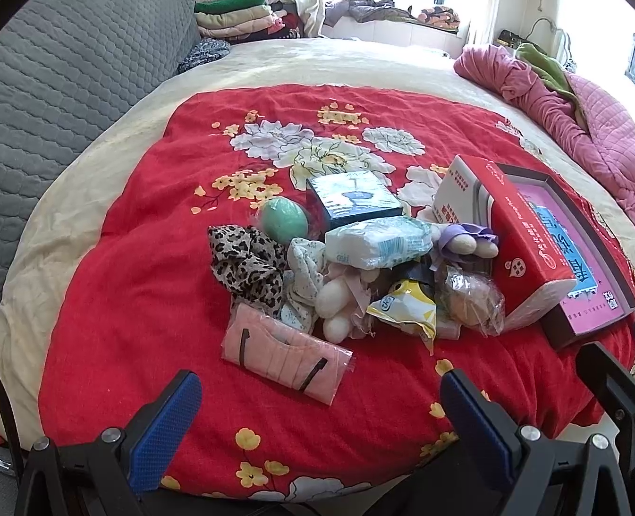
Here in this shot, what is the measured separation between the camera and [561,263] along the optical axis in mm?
195

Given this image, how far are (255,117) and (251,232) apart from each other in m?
0.383

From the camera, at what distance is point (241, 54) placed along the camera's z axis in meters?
1.119

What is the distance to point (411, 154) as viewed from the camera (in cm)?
44.6

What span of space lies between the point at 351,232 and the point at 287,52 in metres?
1.271

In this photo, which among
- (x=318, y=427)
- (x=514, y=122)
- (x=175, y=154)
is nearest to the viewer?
(x=318, y=427)

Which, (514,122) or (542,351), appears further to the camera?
(514,122)

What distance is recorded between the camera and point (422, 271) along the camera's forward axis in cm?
22.7

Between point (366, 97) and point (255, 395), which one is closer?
point (255, 395)

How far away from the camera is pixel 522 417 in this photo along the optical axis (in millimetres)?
195

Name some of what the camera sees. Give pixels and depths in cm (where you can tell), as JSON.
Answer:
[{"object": "pale dotted cloth", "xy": [301, 270], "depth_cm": 21.6}, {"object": "clear bag", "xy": [472, 300]}, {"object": "white plush toy", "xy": [337, 297], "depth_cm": 20.7}, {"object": "crinkly white-and-blue wipes pack", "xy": [376, 243], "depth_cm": 19.2}, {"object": "red floral blanket", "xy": [137, 297], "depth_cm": 25.1}, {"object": "flat pink packet", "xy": [286, 360], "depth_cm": 19.8}]

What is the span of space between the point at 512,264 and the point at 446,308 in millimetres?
74

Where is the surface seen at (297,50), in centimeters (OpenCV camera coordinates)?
(-10.0, -99.6, 112.0)

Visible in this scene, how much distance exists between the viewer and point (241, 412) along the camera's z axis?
19.0 cm

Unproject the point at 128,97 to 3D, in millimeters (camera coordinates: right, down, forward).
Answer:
(-610, -543, 690)

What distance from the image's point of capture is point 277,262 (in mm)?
245

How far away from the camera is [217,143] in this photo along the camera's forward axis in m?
0.457

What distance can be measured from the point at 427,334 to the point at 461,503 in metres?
0.145
